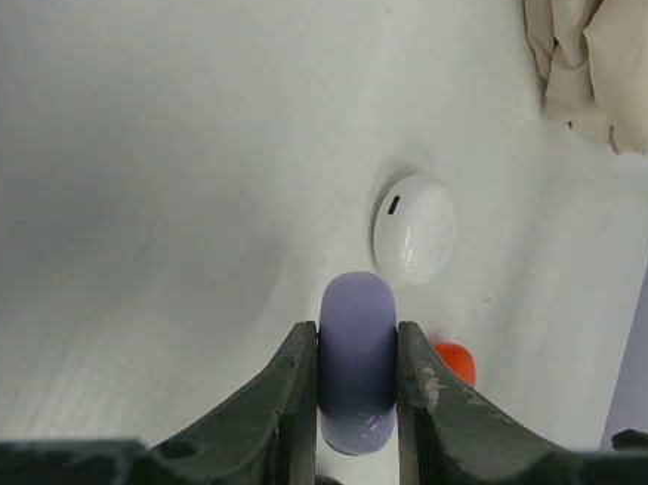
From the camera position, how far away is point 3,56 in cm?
12.5

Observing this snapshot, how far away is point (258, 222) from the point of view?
188 millimetres

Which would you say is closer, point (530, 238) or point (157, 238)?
point (157, 238)

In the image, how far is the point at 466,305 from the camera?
320mm

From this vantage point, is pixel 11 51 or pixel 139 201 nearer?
pixel 11 51

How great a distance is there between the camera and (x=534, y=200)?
0.38 metres

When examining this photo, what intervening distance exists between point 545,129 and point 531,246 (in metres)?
0.08

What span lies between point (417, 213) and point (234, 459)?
0.17 meters

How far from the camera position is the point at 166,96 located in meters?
0.15

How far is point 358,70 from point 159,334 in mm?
119

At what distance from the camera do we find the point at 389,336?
13.8 cm

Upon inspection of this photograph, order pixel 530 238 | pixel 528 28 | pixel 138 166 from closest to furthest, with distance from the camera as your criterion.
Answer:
1. pixel 138 166
2. pixel 528 28
3. pixel 530 238

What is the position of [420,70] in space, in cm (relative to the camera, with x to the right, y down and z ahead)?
(4.2, -7.4, 24.7)

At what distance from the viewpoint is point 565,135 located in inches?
16.07

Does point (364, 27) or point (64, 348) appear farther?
point (364, 27)

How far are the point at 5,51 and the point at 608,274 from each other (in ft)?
1.96

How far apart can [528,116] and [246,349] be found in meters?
0.24

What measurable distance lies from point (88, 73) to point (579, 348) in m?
0.52

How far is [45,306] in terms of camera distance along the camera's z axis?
0.455 feet

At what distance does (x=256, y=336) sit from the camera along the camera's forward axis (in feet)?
0.64

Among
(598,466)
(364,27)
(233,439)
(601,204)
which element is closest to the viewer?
(598,466)

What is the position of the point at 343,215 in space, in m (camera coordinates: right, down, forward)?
(0.008, -0.010, 0.221)

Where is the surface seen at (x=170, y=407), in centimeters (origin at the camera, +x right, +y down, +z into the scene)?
(-4.5, 4.9, 17.1)
